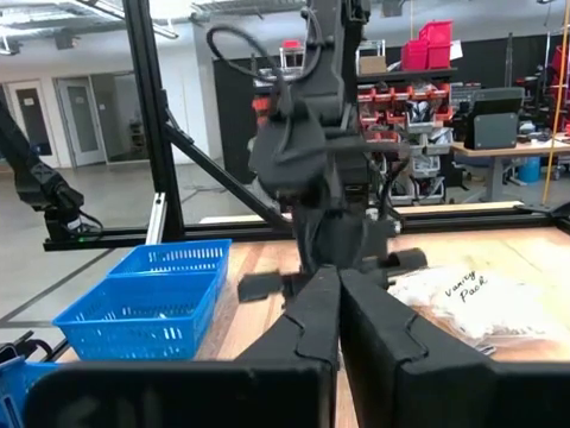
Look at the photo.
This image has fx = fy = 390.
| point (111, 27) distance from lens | 4.72 m. |
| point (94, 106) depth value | 4.94 m. |
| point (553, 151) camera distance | 1.86 m. |
